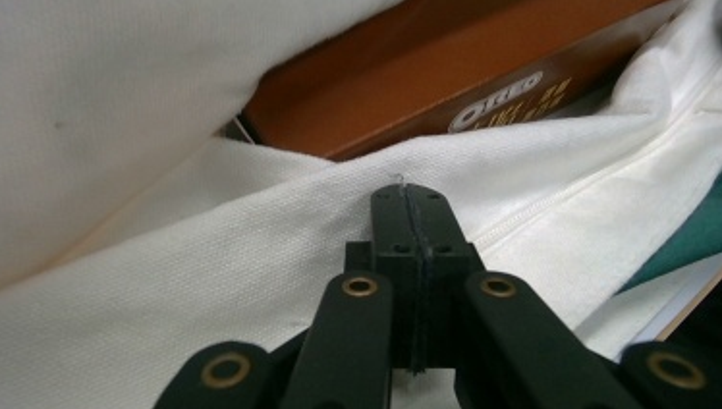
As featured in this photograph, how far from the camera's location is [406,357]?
8.1 centimetres

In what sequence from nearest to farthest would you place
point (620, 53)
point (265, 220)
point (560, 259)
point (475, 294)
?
point (475, 294) < point (265, 220) < point (560, 259) < point (620, 53)

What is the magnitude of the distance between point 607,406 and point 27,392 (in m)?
0.12

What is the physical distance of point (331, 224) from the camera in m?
0.11

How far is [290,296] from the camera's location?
11.1 centimetres

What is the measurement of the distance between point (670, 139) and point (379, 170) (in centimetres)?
15.2

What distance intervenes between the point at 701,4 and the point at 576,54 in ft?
0.25

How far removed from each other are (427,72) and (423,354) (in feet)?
0.33

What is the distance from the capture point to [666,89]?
179 millimetres

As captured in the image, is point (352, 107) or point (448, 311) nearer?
point (448, 311)

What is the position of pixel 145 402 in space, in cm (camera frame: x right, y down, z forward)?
(-5.1, 4.7, 9.9)

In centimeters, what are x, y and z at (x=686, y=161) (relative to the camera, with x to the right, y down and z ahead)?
(14.1, -1.9, 17.9)

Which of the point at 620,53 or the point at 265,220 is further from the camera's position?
the point at 620,53

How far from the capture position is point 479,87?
145 mm

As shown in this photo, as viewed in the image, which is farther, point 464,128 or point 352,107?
point 464,128

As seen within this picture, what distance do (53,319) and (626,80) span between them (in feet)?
0.72

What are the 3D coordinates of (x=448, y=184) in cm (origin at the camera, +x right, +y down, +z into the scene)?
(2.6, -0.6, 12.6)

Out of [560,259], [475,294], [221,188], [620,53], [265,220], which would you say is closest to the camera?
[475,294]

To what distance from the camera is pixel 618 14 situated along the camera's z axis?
0.16 meters

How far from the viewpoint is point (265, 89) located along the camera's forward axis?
0.462ft

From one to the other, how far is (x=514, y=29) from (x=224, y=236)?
12.8 cm

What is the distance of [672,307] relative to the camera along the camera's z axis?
0.16m

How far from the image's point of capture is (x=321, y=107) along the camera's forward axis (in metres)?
0.14
